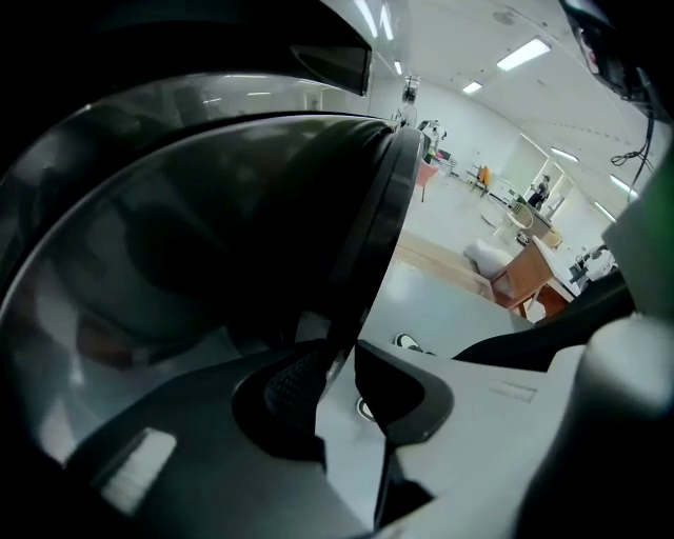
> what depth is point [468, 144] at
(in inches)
130.3 inches.
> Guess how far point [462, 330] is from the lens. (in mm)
693 millimetres.
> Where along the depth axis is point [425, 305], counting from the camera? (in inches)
30.4 inches.
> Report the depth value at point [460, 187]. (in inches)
131.9 inches.
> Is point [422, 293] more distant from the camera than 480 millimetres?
Yep.
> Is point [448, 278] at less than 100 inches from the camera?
Yep.
